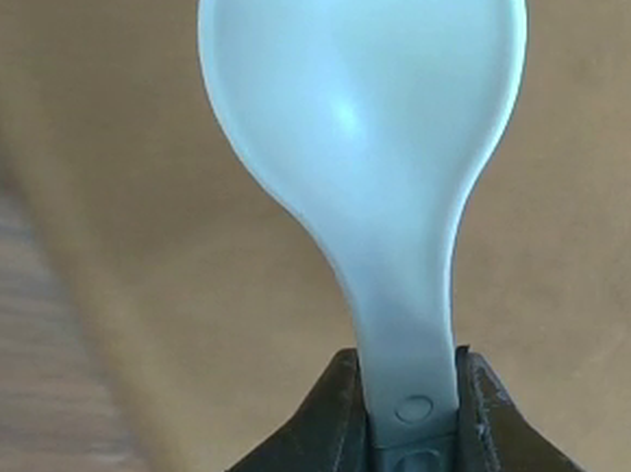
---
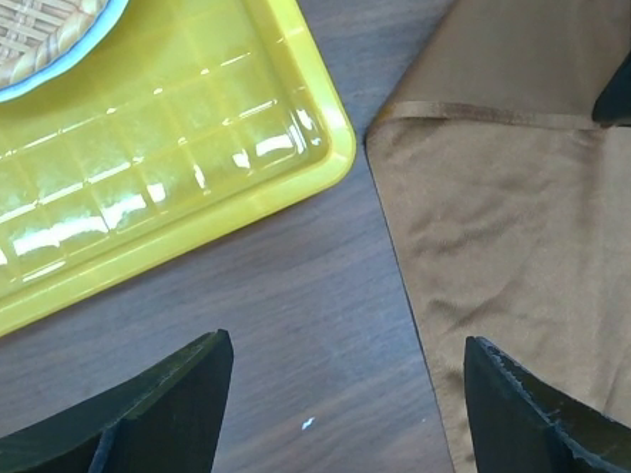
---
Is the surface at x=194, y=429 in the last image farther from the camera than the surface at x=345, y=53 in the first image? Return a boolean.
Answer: true
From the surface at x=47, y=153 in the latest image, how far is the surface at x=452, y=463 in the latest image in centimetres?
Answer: 28
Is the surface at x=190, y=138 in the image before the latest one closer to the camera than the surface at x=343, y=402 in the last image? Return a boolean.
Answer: true
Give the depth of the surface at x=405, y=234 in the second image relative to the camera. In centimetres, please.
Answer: 31
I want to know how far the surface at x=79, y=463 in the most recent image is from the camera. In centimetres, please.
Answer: 7
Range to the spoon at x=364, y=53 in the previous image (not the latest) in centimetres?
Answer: 10
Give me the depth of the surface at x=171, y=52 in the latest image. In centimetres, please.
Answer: 29
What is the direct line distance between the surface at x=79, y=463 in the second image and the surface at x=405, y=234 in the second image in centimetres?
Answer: 25
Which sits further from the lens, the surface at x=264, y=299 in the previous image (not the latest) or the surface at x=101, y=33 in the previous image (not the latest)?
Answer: surface at x=264, y=299 in the previous image (not the latest)
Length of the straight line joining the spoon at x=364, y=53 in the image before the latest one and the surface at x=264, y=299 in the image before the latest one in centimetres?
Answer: 10
